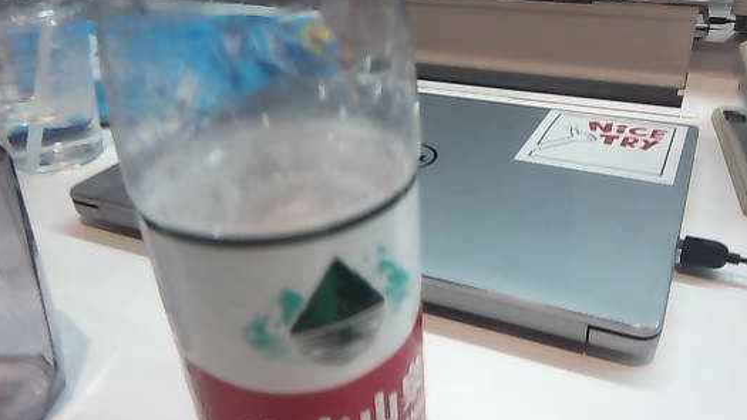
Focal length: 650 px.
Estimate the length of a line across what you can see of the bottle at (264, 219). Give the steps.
Real span ≈ 5.6 cm
Edge pixels: (143, 229), (415, 207)
Span in the image = √((415 − 143)² + (229 − 207)²) = 273 px
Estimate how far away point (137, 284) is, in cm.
32.3
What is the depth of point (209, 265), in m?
0.126
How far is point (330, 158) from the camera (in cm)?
12.1
